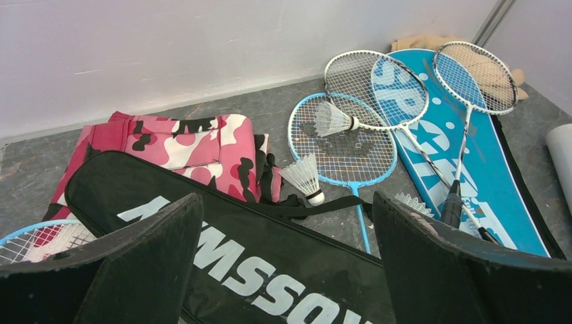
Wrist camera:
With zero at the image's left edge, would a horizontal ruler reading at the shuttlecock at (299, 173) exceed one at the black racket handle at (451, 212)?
No
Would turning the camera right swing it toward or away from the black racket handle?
Toward
